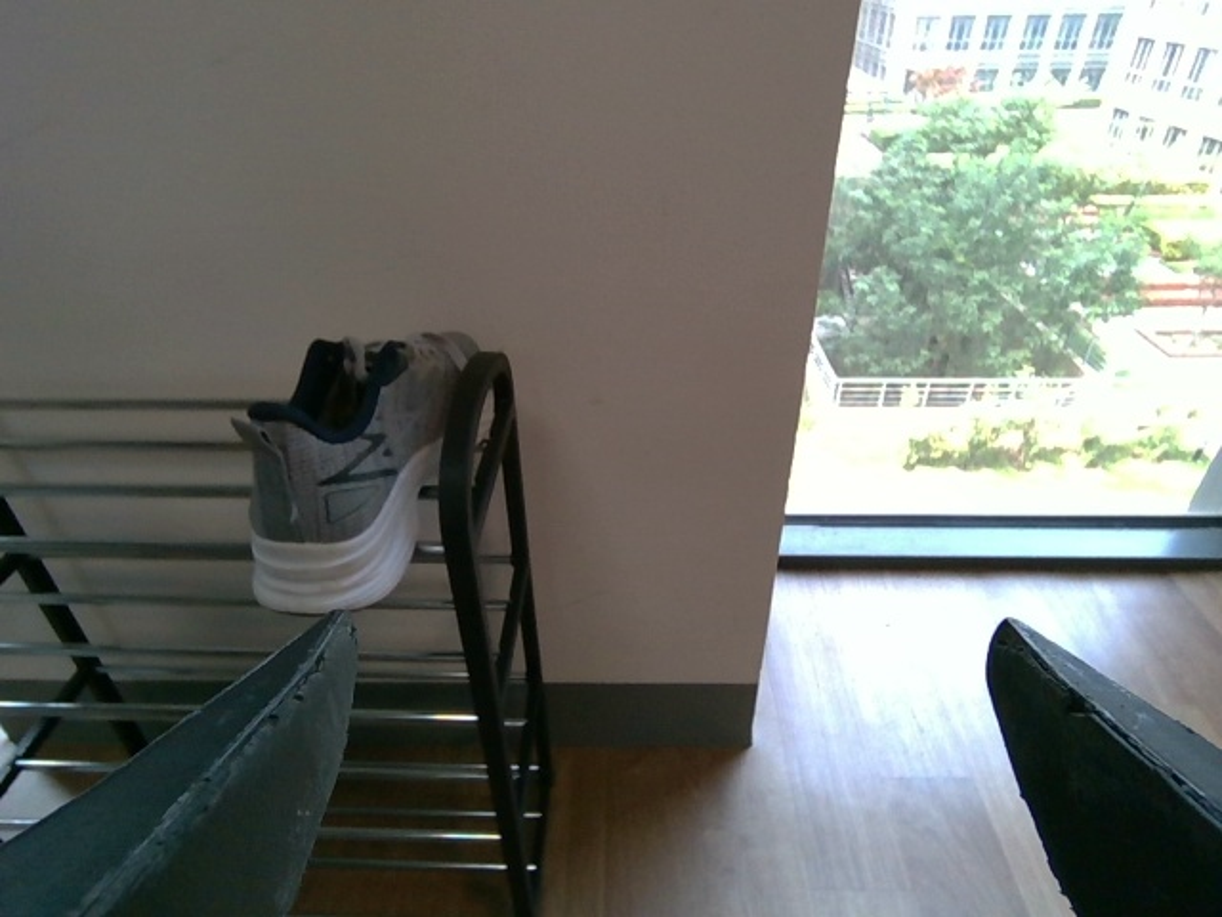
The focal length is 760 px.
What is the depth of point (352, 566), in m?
0.419
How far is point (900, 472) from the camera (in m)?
1.233
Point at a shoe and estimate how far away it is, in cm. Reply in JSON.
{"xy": [346, 453], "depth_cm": 39.9}
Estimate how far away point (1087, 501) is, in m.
1.268
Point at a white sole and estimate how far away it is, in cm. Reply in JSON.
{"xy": [316, 577], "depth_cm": 41.1}
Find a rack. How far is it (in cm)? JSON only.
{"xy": [104, 612], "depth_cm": 77.5}
